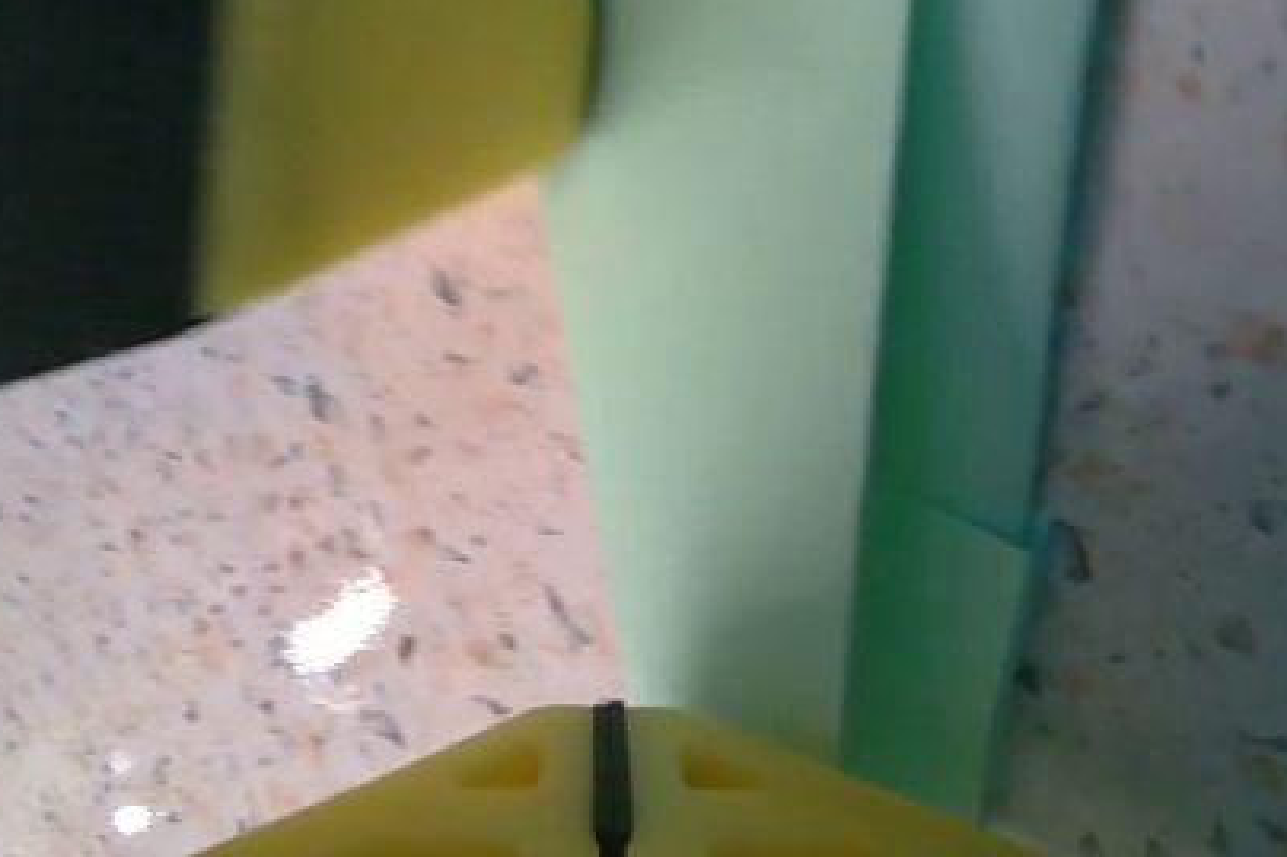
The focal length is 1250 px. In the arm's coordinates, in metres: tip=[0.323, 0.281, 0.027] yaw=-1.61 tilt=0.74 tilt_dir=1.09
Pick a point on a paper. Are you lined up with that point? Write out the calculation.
Paper: pixel (750, 170)
Spot straight below the gripper: (737, 691)
Offset right in the image ≈ 0.001 m
Offset up in the image ≈ 0.044 m
Image right, in the arm's axes = (cos(yaw), sin(yaw)) = (cos(-1.61), sin(-1.61)) = (-0.039, -0.999)
Image up, in the arm's axes = (-sin(yaw), cos(yaw)) = (0.999, -0.039)
Move = offset right × image right + offset up × image up = 0.001 × (-0.039, -0.999) + 0.044 × (0.999, -0.039) = (0.044, -0.003) m
Target = tip + move = (0.323, 0.281) + (0.044, -0.003) = (0.367, 0.278) m
Distance to move = √(0.044² + (-0.003)²) = 0.044 m
Lined up (within 0.02 m)? 0.044 ≥ 0.02, so no
